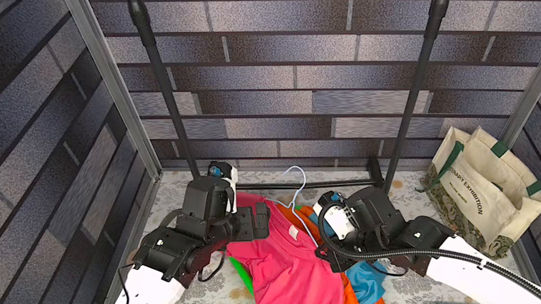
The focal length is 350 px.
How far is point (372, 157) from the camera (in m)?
1.245
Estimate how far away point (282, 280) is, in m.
0.801
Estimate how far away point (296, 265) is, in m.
0.784
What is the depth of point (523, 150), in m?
1.095
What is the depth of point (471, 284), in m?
0.487
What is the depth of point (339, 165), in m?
1.272
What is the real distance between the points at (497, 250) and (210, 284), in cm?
81.7
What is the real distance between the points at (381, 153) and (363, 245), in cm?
68.1
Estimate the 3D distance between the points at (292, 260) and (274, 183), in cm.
46.5
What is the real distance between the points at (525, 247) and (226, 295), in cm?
91.8
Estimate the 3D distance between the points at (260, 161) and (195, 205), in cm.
75.8
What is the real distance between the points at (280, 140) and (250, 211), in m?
0.601
